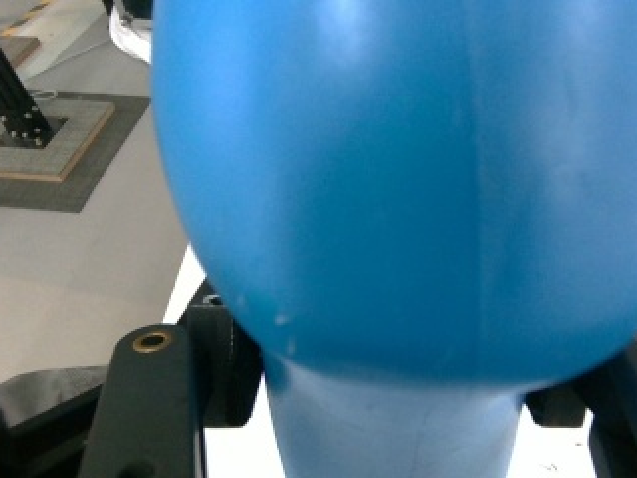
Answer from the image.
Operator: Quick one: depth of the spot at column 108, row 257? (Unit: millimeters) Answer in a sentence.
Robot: The range from the camera to the spot at column 108, row 257 is 1198 millimeters.
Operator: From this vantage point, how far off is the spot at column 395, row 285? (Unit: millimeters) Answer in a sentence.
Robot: From the viewpoint of this photo, the spot at column 395, row 285 is 49 millimeters away.
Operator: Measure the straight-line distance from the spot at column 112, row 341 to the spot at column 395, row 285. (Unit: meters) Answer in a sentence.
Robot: distance from the spot at column 112, row 341 to the spot at column 395, row 285 is roughly 1.139 meters
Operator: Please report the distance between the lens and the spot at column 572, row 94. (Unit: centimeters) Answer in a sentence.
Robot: From the lens, the spot at column 572, row 94 is about 4.4 centimeters away.
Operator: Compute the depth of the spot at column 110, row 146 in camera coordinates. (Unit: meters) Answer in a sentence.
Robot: The estimated depth of the spot at column 110, row 146 from the camera is 1.484 meters.
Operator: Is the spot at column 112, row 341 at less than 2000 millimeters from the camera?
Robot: yep
